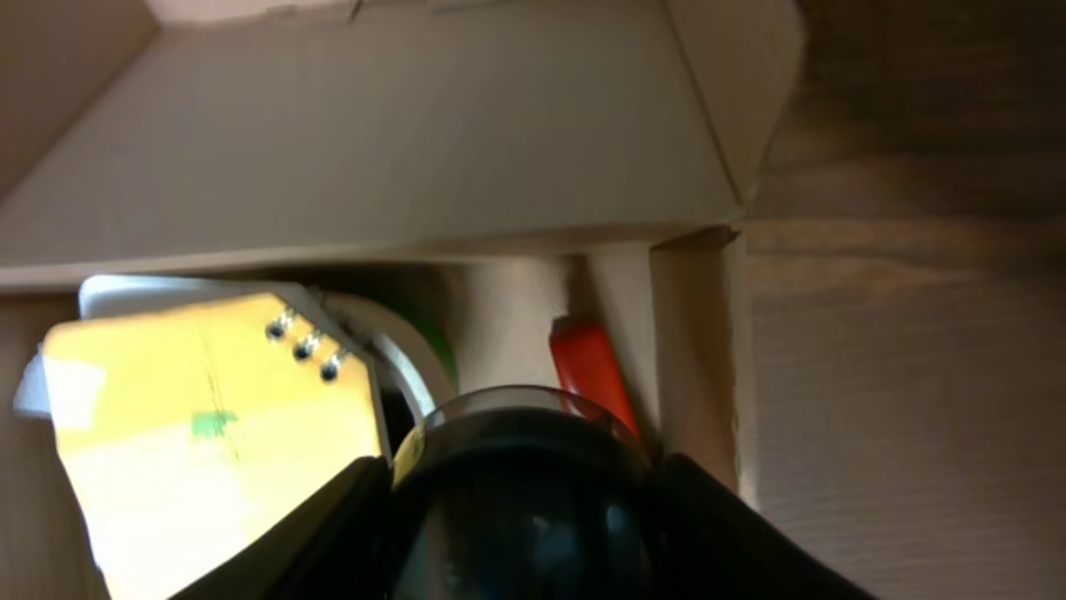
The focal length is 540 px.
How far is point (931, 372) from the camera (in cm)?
21.1
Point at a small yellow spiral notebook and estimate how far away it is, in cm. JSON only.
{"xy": [217, 415], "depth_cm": 12.6}
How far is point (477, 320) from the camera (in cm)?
22.3
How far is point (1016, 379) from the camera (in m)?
0.209
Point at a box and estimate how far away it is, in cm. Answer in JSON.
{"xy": [512, 142], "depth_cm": 13.9}
